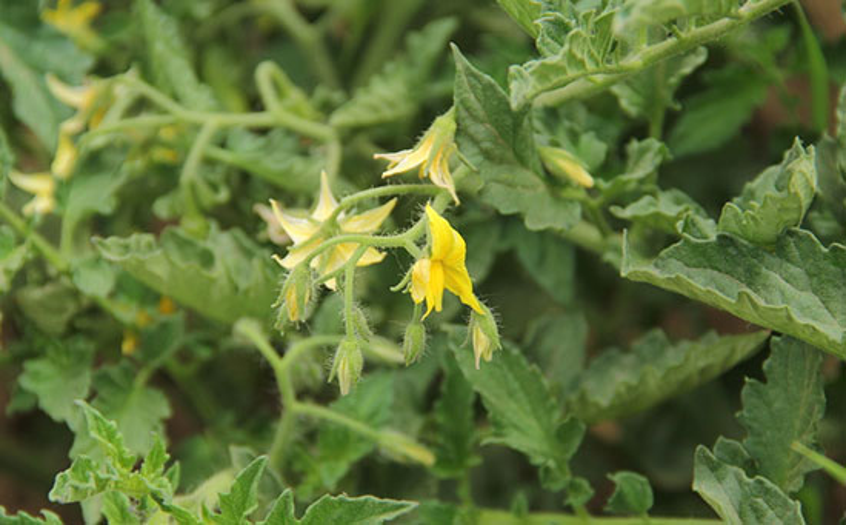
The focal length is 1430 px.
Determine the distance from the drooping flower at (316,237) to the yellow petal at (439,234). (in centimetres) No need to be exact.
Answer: Just about 4 cm.
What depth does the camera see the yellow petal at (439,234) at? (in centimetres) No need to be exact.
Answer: I'd say 28 cm.
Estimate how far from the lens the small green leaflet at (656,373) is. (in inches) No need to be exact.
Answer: I'd estimate 13 in.
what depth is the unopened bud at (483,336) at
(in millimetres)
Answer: That's 295 mm.
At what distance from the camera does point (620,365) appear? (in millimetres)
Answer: About 352 mm.
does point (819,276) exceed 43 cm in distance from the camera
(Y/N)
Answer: N.
